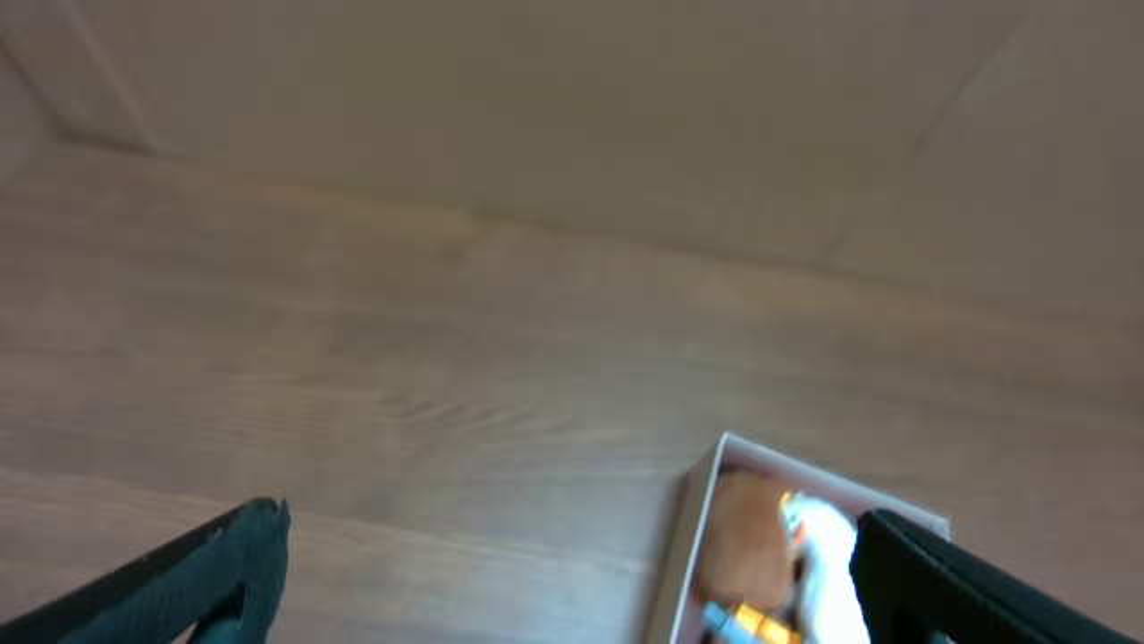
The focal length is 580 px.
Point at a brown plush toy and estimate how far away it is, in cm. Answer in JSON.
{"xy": [748, 553], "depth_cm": 43.1}
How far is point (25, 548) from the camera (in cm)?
44.0
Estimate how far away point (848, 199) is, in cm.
61.9
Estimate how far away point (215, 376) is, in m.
0.535
